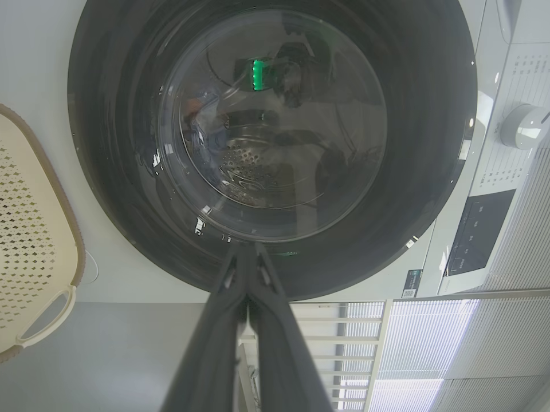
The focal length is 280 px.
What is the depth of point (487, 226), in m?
0.400
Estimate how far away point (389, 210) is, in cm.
35.5
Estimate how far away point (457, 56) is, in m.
0.271
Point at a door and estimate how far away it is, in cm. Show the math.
Position in the image: (106, 114)
Opposite edges: (77, 150), (459, 150)
Apparent size = 459 - 77 = 382 px
Real size ≈ 45.0 cm
Distance from the camera = focal length * real size / apparent size = 280 * 45.0 / 382 = 33.0 cm
